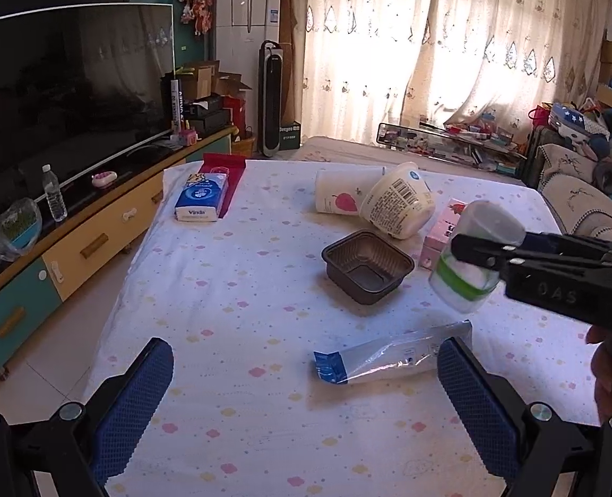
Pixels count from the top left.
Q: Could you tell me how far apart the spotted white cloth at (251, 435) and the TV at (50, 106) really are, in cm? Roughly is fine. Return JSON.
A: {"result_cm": 158}
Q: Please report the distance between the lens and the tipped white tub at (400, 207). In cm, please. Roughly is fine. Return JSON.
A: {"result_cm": 34}
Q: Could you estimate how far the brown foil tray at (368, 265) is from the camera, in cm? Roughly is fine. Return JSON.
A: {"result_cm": 33}
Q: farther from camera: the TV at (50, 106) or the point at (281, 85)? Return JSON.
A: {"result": "point at (281, 85)"}
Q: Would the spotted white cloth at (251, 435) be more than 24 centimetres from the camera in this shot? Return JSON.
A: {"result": false}
